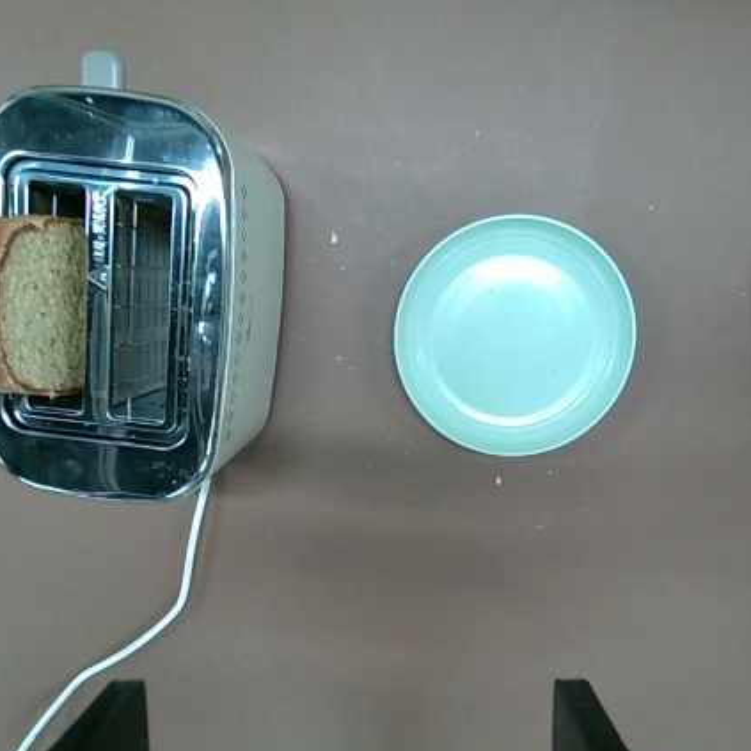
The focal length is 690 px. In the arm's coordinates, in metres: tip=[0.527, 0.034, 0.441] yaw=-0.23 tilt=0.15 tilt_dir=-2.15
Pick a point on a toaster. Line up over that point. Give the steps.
Toaster: at (180, 205)
Where the gripper would land: (410, 391)
Offset right in the picture ~ -0.128 m
Offset up in the picture ~ 0.138 m
Picture right, in the arm's axes = (cos(yaw), sin(yaw)) = (cos(-0.23), sin(-0.23)) = (0.974, -0.228)
Picture up, in the arm's axes = (-sin(yaw), cos(yaw)) = (0.228, 0.974)
Move = offset right * picture right + offset up * picture up = -0.128 * (0.974, -0.228) + 0.138 * (0.228, 0.974) = (-0.093, 0.164) m
Goal = tip + move = (0.527, 0.034) + (-0.093, 0.164) = (0.434, 0.198) m
Distance to move = sqrt((-0.093)**2 + 0.164**2) = 0.189 m
Lined up to begin with (within 0.02 m)? 0.189 >= 0.02, so no
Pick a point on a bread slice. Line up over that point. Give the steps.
Bread slice: at (29, 258)
Where the gripper would land: (410, 391)
Offset right in the picture ~ -0.208 m
Offset up in the picture ~ 0.111 m
Picture right, in the arm's axes = (cos(yaw), sin(yaw)) = (cos(-0.23), sin(-0.23)) = (0.974, -0.228)
Picture up, in the arm's axes = (-sin(yaw), cos(yaw)) = (0.228, 0.974)
Move = offset right * picture right + offset up * picture up = -0.208 * (0.974, -0.228) + 0.111 * (0.228, 0.974) = (-0.177, 0.156) m
Goal = tip + move = (0.527, 0.034) + (-0.177, 0.156) = (0.350, 0.190) m
Distance to move = sqrt((-0.177)**2 + 0.156**2) = 0.236 m
Lined up to begin with (within 0.02 m)? 0.236 >= 0.02, so no
